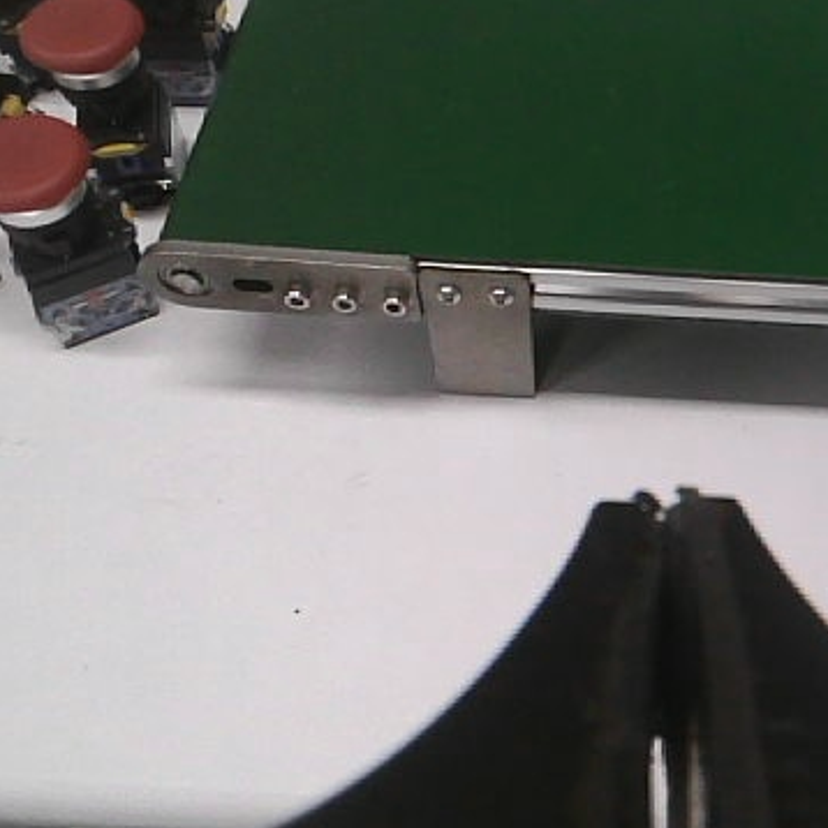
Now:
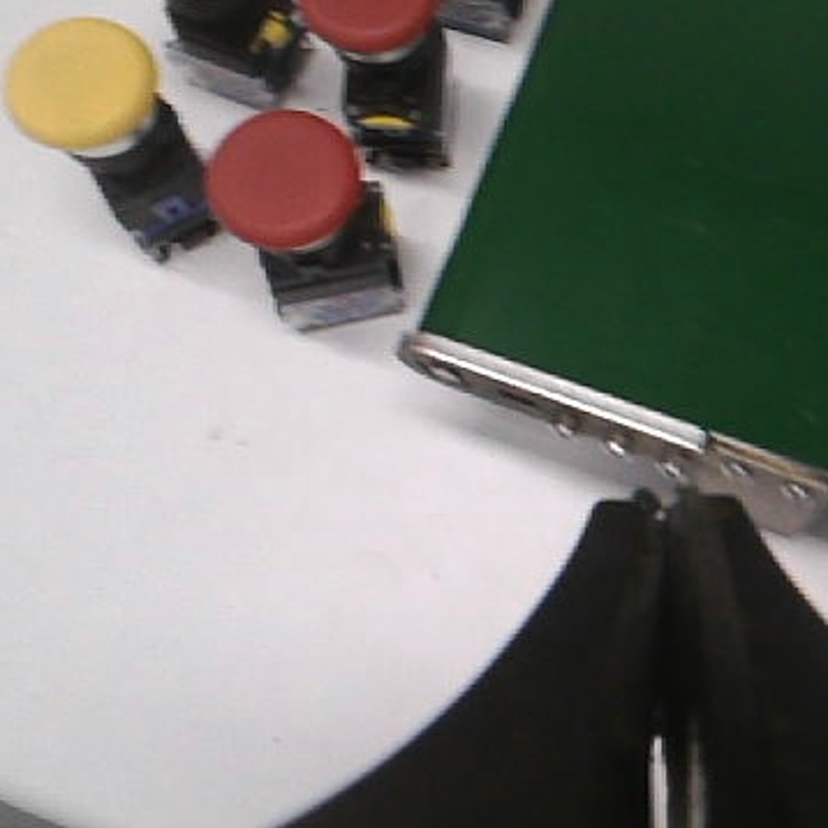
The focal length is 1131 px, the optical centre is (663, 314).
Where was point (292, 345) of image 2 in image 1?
[60, 360]
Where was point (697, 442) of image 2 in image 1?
[406, 266]
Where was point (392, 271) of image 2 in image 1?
[140, 258]
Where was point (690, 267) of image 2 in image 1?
[383, 158]
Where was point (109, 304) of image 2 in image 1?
out of view
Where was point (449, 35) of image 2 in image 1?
[175, 111]
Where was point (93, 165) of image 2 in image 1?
out of view
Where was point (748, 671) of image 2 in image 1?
on the gripper
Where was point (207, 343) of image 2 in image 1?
out of view
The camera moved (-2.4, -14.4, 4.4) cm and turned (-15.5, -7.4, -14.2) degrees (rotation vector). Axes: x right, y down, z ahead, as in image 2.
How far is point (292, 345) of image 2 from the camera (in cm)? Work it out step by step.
Same point in image 1: (60, 360)
Lens distortion: small
With the camera's turn undone = (60, 360) rotated by (15.5, 7.4, 14.2) degrees = (259, -73)
Parallax in y = -73 - 345 = -418 px
Pixels from centre = -73 - 314 = -387 px
Depth = (focal length · move down - pixels from centre · move ahead) / parallax = (1131 · (-14.4) - (-387) · 4.4) / (-418) = (-16286.4 - (-1702.8)) / (-418) = -14583.6 / (-418) = 34.9 cm
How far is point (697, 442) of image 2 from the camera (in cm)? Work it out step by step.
Same point in image 1: (406, 266)
Lens distortion: small
With the camera's turn undone = (406, 266) rotated by (15.5, 7.4, 14.2) degrees = (604, -92)
Parallax in y = -92 - 442 = -534 px
Pixels from centre = -92 - 314 = -406 px
Depth = (focal length · move down - pixels from centre · move ahead) / parallax = (1131 · (-14.4) - (-406) · 4.4) / (-534) = (-16286.4 - (-1786.4)) / (-534) = -14500 / (-534) = 27.2 cm
